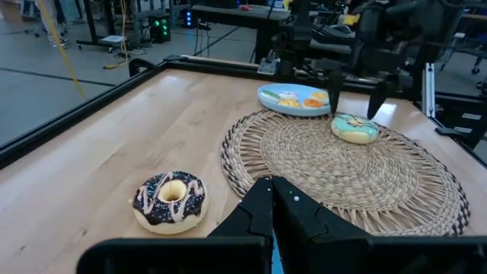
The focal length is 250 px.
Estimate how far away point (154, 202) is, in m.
0.256
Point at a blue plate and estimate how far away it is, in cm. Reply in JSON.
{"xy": [301, 90], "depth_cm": 60.7}
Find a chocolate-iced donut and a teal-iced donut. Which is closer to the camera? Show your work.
Chocolate-iced donut: at (170, 204), depth ≈ 25.3 cm
Teal-iced donut: at (352, 128), depth ≈ 43.2 cm
Comparison: 25.3 < 43.2
Closer to the camera: chocolate-iced donut
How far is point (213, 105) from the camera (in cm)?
54.6
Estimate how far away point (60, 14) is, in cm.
440.3
